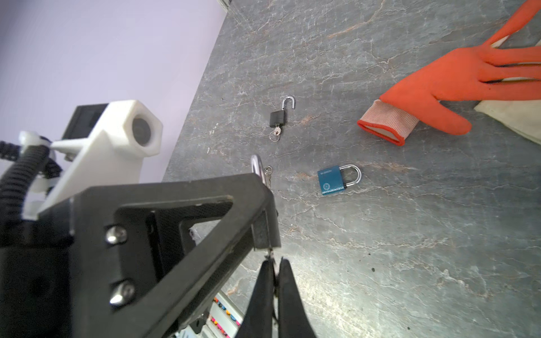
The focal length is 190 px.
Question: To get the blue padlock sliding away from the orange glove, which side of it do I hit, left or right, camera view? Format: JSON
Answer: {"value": "right"}

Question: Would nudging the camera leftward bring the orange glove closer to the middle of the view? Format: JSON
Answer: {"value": "no"}

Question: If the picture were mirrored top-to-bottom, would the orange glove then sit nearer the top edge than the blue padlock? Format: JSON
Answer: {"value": "no"}

